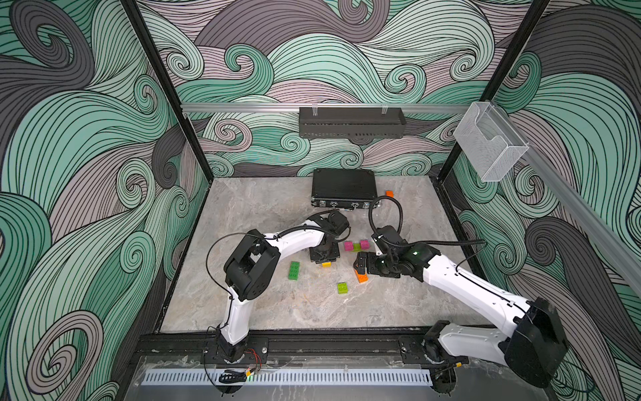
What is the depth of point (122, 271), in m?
0.713
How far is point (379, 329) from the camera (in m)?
0.818
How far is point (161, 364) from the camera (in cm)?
72.7
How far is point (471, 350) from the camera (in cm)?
55.3
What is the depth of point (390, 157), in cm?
119.8
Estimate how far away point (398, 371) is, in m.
0.718
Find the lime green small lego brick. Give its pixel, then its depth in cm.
(342, 287), 86.3 cm
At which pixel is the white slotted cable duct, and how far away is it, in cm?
(350, 376), 71.1 cm
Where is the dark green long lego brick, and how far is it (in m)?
(294, 268), 0.910 m
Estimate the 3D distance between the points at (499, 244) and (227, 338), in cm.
96.7
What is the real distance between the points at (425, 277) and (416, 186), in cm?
73.6
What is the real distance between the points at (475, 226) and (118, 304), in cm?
130.2
